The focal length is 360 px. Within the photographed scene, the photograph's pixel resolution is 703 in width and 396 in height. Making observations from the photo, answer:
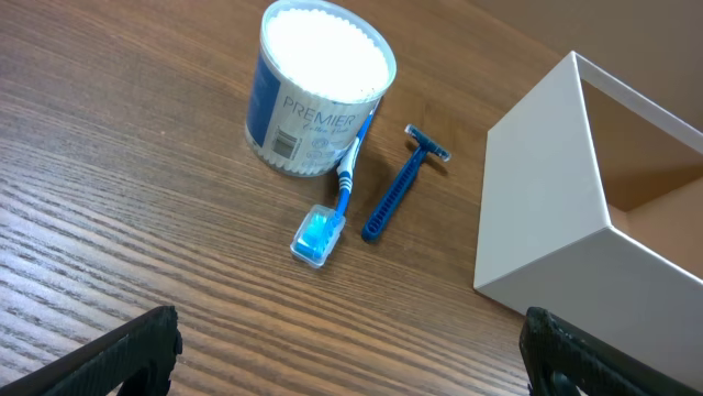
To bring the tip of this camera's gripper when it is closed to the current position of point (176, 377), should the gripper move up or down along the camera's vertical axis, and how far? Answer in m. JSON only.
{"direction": "down", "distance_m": 0.048}

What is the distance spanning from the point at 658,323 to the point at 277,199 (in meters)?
0.246

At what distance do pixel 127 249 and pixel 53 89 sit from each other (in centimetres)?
11.4

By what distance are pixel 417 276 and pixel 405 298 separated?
19 mm

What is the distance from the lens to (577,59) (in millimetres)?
284

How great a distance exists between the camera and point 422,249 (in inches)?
9.99

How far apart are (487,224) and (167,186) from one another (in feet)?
0.739

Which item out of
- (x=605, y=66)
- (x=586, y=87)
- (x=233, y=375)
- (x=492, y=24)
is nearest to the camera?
(x=233, y=375)

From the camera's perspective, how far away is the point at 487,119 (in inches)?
14.80

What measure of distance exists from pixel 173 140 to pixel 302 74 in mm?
99

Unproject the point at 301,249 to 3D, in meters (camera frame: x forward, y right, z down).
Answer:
(0.208, -0.030, 0.029)

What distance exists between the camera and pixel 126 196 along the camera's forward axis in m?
0.195

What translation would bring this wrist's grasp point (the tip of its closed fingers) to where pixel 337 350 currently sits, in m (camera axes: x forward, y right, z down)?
(0.100, -0.007, 0.049)

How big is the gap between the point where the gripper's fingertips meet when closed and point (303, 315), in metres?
0.111

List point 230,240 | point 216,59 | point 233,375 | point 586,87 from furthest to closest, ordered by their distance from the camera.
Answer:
point 586,87 > point 216,59 > point 230,240 > point 233,375

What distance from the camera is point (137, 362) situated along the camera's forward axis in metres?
0.078

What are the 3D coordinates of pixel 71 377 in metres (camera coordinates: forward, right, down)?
(0.061, -0.048, 0.031)

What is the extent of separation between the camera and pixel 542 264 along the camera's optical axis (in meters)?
0.208

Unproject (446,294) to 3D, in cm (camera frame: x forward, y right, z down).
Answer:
(24.2, 6.3, 6.5)

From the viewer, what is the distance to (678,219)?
1.087ft

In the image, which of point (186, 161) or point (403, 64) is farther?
point (403, 64)

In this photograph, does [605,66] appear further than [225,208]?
Yes

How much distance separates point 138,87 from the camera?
0.234 metres

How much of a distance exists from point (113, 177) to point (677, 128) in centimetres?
42.9

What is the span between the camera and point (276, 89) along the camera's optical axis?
18.9cm

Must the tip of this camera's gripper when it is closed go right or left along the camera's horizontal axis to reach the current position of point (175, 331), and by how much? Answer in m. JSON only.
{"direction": "left", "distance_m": 0.047}

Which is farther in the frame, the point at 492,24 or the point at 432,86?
the point at 492,24
